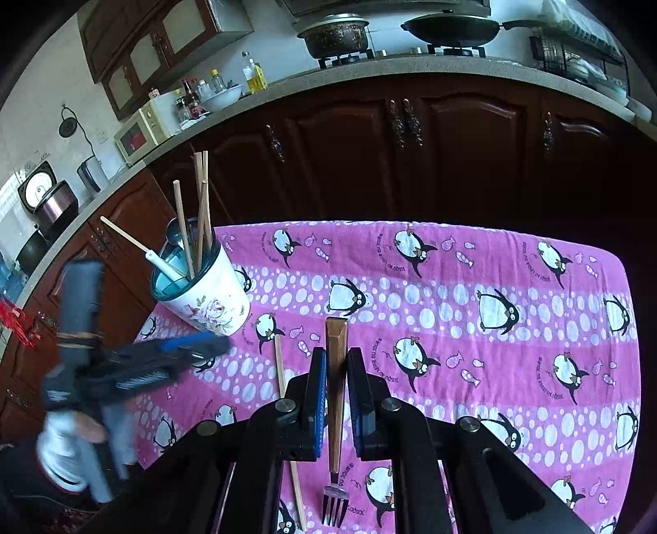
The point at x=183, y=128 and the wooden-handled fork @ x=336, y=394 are 122.1 cm apart.
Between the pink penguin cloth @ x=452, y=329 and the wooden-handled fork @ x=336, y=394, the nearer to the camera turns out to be the wooden-handled fork.
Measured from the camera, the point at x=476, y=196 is 64.7 cm away.
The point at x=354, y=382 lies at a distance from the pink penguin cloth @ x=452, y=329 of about 20.7 cm.
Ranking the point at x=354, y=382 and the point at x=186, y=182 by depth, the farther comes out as the point at x=186, y=182.
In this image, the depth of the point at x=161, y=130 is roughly 92.3 cm.
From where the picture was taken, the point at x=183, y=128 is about 80.4 cm away.
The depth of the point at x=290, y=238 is 37.9 cm.
